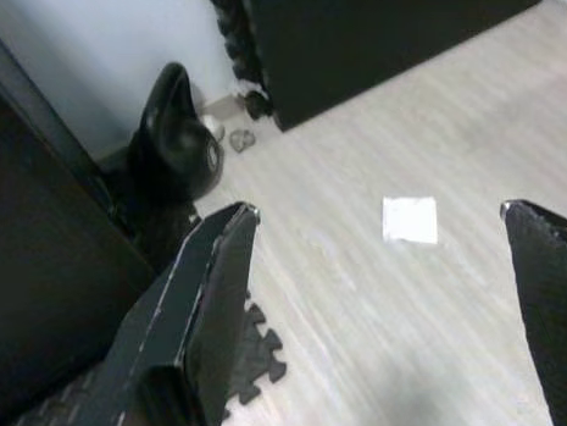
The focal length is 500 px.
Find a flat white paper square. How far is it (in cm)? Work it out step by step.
Position in the image: (411, 220)
Endpoints: (382, 220), (437, 220)
Span in pixels = 437 - 382 = 55 px
Real span ≈ 10.1 cm
Depth = focal length × real span / span in pixels = 500 × 10.1 / 55 = 91.8 cm
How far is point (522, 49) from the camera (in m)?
1.180
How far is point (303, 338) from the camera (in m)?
0.804
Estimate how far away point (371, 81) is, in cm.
108.6
